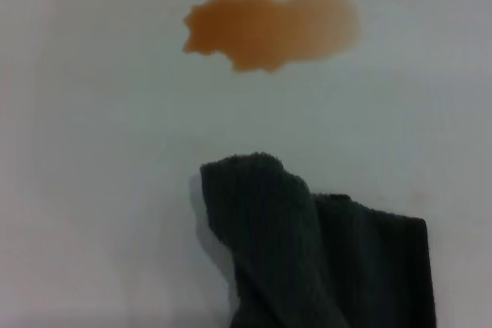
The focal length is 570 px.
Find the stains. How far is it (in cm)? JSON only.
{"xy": [269, 30], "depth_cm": 26.4}
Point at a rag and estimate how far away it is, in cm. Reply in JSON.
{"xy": [315, 258], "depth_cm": 19.6}
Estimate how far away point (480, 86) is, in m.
0.256
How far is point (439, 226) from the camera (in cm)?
22.9
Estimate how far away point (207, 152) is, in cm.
23.8
